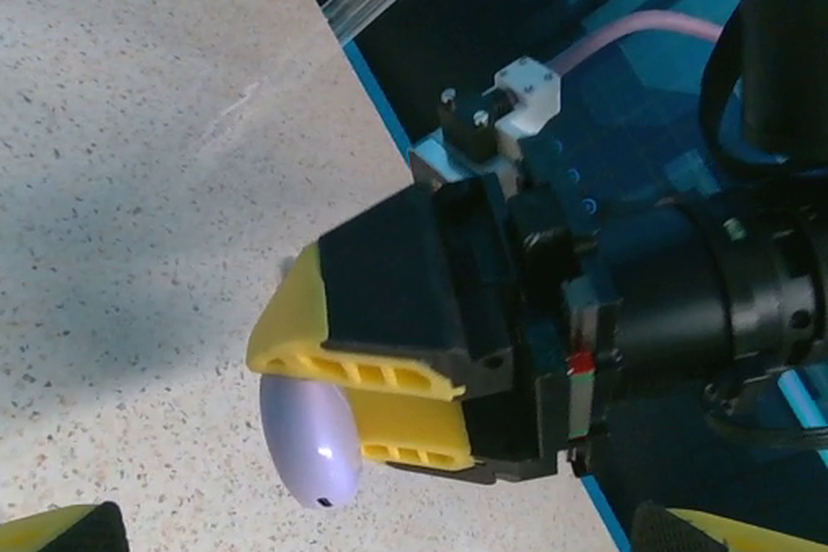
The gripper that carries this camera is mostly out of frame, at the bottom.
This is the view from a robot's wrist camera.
Operator: Measure the sideways offset of the case from the jaws.
Robot: 19 millimeters to the left.
Operator: How far must you still advance to be level with the case?
Robot: 74 millimeters.
